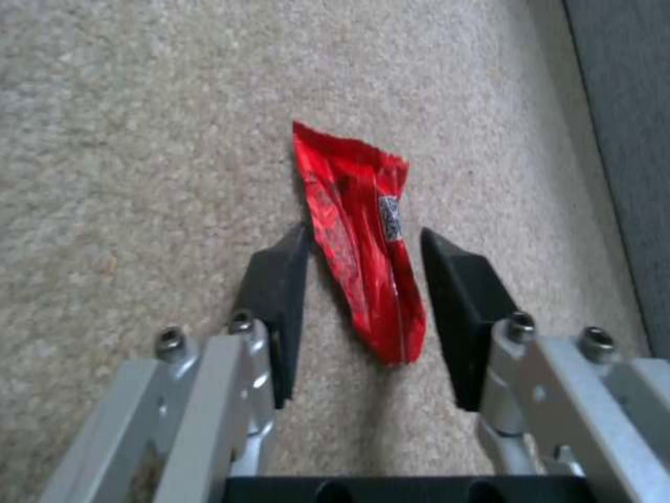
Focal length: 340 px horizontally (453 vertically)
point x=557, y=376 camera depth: 6.5 centimetres
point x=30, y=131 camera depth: 11.1 centimetres
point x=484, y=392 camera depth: 9.0 centimetres
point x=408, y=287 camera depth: 14.2 centimetres
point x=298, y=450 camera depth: 12.8 centimetres
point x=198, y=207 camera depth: 13.4 centimetres
